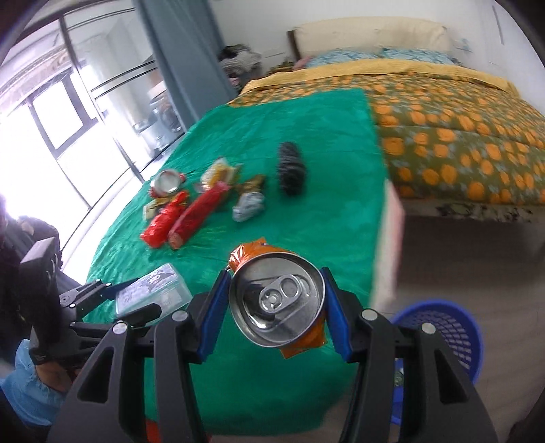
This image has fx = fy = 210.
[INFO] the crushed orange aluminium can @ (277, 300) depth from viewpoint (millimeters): 103
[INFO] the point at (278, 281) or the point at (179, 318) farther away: point at (278, 281)
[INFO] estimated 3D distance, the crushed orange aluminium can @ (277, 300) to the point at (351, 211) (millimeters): 174
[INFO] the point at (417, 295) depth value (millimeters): 528
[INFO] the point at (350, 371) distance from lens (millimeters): 133
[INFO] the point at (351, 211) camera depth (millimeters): 240
